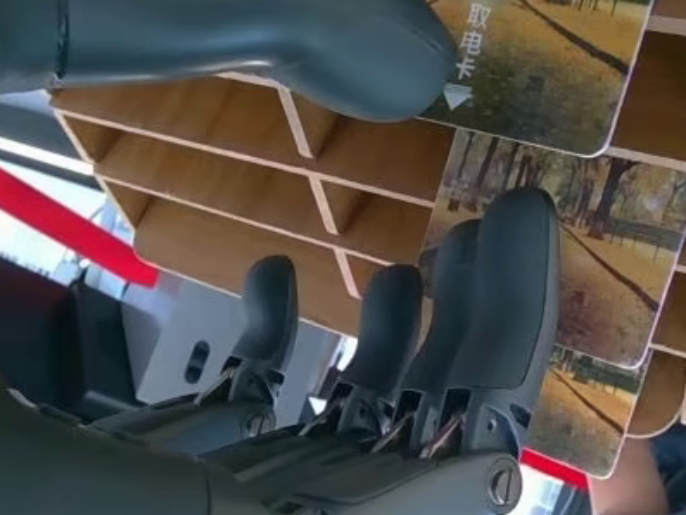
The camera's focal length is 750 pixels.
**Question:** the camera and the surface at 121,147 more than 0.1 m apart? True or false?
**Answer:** True.

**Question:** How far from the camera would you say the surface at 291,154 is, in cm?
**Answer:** 16 cm.

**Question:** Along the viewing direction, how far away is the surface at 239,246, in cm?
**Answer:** 21 cm.

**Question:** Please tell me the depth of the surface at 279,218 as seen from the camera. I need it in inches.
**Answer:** 7 in.

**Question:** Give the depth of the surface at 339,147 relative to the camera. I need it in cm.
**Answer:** 16 cm.

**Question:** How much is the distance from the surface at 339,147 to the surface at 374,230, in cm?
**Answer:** 3 cm.

